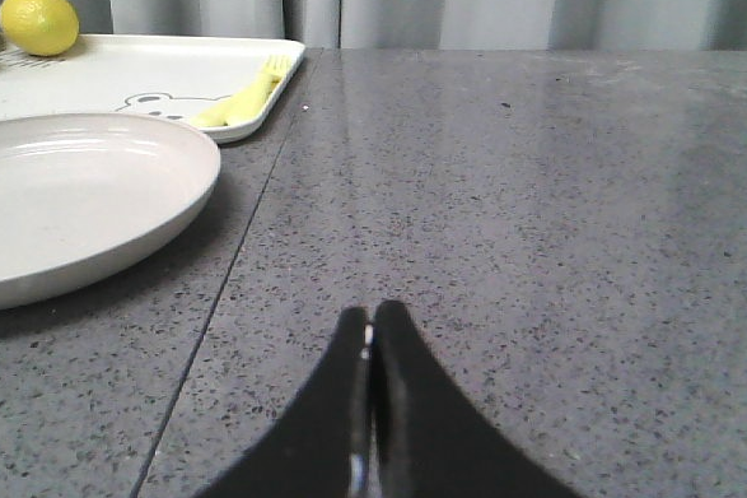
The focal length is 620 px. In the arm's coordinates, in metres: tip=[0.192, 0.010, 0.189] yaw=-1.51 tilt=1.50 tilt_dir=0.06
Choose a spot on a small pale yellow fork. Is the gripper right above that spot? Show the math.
Small pale yellow fork: pixel (243, 99)
Going straight down, the gripper lands: below the image
Error right in the image ≈ -0.104 m
Error up in the image ≈ 0.371 m
Image right, in the arm's axes = (cos(yaw), sin(yaw)) = (cos(-1.51), sin(-1.51)) = (0.061, -0.998)
Image up, in the arm's axes = (-sin(yaw), cos(yaw)) = (0.998, 0.061)
Move = error right · image right + error up · image up = -0.104 · (0.061, -0.998) + 0.371 · (0.998, 0.061) = (0.364, 0.126) m
New position = tip + move = (0.192, 0.010) + (0.364, 0.126) = (0.556, 0.136) m
Distance to move = √(0.364² + 0.126²) = 0.385 m
Lined up (within 0.02 m)? 0.385 ≥ 0.02, so no
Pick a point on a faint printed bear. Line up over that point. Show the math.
Faint printed bear: pixel (158, 102)
Going straight down, the gripper lands: below the image
Error right in the image ≈ -0.177 m
Error up in the image ≈ 0.393 m
Image right, in the arm's axes = (cos(yaw), sin(yaw)) = (cos(-1.51), sin(-1.51)) = (0.061, -0.998)
Image up, in the arm's axes = (-sin(yaw), cos(yaw)) = (0.998, 0.061)
Move = error right · image right + error up · image up = -0.177 · (0.061, -0.998) + 0.393 · (0.998, 0.061) = (0.381, 0.201) m
New position = tip + move = (0.192, 0.010) + (0.381, 0.201) = (0.573, 0.211) m
Distance to move = √(0.381² + 0.201²) = 0.431 m
Lined up before the move (within 0.02 m)? 0.431 ≥ 0.02, so no
